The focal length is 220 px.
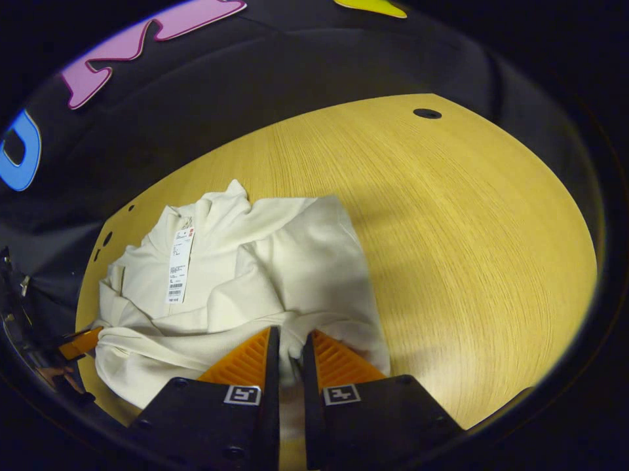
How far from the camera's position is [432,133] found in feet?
0.80

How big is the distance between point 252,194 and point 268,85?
0.28m

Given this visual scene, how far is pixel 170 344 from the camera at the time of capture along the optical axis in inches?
5.24

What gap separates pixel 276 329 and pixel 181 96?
457 millimetres

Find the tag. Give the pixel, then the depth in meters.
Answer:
(178,267), 0.226 meters

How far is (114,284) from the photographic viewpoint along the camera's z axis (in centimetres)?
24.2

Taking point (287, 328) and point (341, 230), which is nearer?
point (287, 328)

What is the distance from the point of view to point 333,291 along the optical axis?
6.20 inches

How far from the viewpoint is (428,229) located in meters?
0.17

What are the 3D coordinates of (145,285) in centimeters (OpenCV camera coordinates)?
(-24.9, 8.5, 22.9)

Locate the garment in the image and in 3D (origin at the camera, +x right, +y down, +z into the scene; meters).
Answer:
(257,275), at (-0.047, 0.038, 0.168)

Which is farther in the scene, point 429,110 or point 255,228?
point 429,110

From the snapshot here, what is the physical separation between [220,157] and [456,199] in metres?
0.41

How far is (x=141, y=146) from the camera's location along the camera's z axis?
0.31 m

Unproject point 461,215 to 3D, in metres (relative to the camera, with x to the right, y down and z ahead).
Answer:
(0.143, -0.022, 0.165)

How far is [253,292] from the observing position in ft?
0.53

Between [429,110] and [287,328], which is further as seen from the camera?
[429,110]

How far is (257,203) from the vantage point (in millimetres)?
247

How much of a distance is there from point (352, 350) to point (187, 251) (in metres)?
0.23
